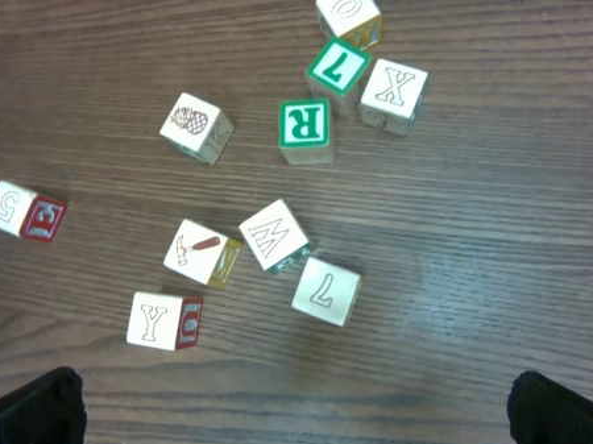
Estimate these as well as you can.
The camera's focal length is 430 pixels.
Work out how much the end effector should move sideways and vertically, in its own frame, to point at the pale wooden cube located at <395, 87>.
You'd move 0.050 m right and 0.047 m up.

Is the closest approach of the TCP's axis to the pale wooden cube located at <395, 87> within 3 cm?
no

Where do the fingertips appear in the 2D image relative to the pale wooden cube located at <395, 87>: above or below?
In the 2D image, the fingertips are below the pale wooden cube located at <395, 87>.

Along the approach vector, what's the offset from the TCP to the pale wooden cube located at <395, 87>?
Something like 0.183 m.

